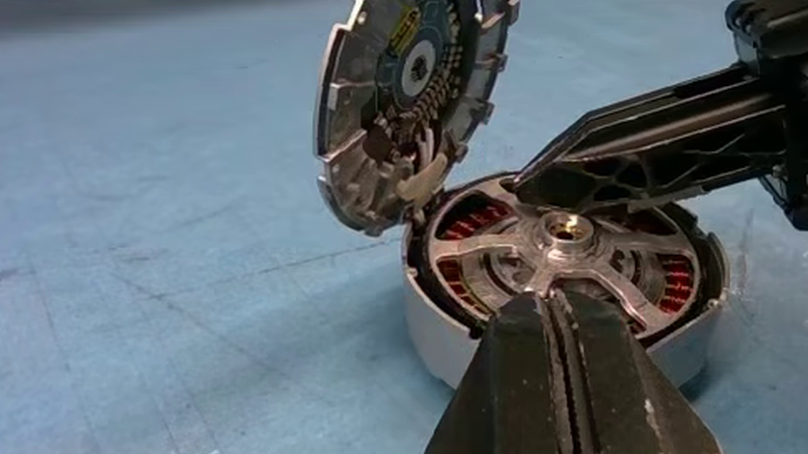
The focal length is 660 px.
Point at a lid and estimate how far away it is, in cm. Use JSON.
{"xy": [414, 62], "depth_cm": 15.6}
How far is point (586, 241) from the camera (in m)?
0.178
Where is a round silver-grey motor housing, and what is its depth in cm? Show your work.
Position in the image: (481, 248)
Edges: (404, 280), (727, 278)
Apparent size = sqrt((727 - 404)^2 + (280 - 278)^2) = 323 px
Physical size ≈ 8.6 cm
Distance from the camera = focal length * physical size / apparent size = 660 * 8.6 / 323 = 17.6 cm
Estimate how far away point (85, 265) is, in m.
0.209
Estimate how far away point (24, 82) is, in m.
0.317
